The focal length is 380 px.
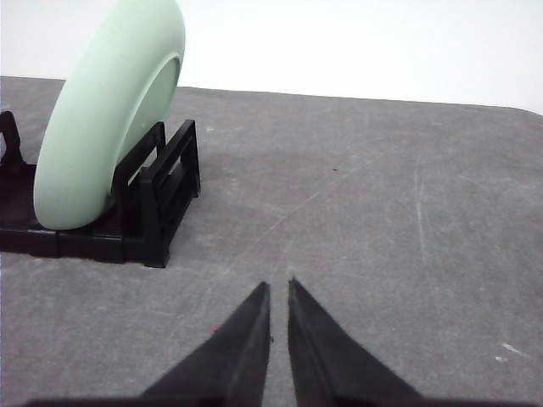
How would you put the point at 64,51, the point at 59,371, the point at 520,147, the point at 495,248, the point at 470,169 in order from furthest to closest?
the point at 64,51 → the point at 520,147 → the point at 470,169 → the point at 495,248 → the point at 59,371

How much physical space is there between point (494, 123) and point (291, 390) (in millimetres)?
572

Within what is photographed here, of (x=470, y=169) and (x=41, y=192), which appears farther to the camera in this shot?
(x=470, y=169)

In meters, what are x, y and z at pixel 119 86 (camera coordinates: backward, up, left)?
(-0.220, 0.066, 0.091)

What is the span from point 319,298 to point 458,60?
0.564m

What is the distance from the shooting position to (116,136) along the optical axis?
0.775 ft

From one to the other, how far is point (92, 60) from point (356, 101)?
0.537m

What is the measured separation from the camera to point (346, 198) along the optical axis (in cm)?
40.0

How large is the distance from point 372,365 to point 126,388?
18.8 cm

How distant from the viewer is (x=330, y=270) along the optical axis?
30.7cm

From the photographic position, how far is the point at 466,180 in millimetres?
448

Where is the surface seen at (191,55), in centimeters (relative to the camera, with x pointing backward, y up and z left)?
(-67.8, 25.9, 15.4)

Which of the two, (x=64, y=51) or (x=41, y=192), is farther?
(x=64, y=51)

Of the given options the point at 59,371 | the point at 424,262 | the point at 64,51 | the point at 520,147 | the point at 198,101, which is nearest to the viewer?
the point at 59,371

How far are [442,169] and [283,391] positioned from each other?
0.350 meters

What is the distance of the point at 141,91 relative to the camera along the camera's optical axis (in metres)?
0.239

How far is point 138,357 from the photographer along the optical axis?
0.233 m

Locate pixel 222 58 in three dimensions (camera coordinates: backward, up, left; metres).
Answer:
(-0.677, 0.254, 0.099)

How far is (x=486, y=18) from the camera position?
625mm

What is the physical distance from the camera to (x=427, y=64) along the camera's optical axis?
66.6cm

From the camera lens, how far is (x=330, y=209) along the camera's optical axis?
0.382 m

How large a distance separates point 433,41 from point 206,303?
59.5 centimetres
